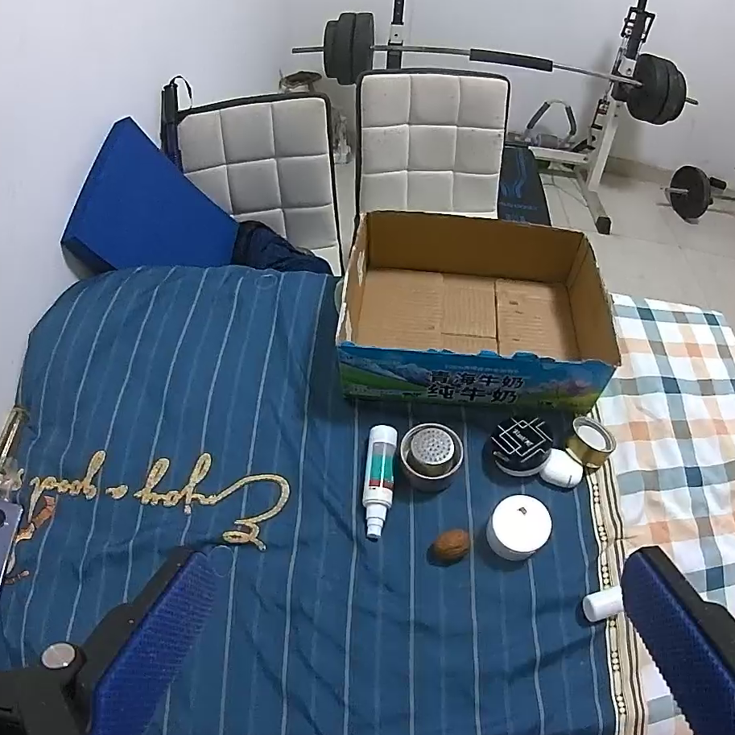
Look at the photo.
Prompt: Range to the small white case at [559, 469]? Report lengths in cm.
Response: I'd say 57.7 cm.

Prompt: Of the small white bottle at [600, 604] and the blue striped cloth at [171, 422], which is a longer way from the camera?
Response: The blue striped cloth is farther.

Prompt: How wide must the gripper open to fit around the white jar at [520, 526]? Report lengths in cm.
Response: Approximately 7.6 cm.

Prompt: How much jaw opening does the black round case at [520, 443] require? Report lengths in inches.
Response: It's about 2.9 in across.

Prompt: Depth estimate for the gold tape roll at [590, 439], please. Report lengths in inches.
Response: 23.3 in from the camera.

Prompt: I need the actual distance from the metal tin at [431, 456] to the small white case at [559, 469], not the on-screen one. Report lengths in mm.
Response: They're about 162 mm apart.

